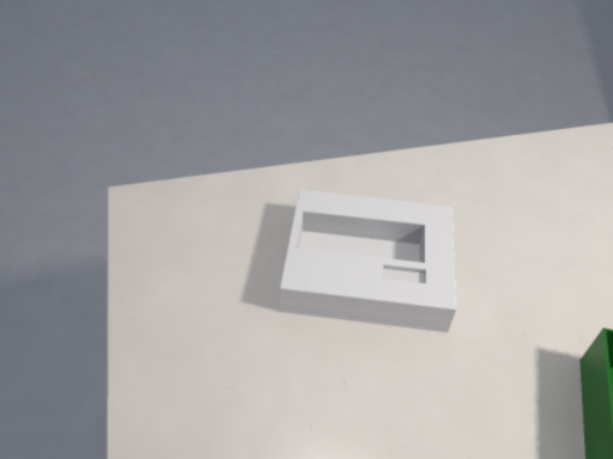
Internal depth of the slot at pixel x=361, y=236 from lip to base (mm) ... 33
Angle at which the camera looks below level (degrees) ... 48
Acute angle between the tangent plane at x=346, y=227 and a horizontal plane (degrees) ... 90
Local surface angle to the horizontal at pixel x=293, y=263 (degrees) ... 0
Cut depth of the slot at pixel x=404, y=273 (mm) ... 7
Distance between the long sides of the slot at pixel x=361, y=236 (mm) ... 53
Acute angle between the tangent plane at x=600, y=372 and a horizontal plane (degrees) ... 90
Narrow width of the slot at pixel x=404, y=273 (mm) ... 18
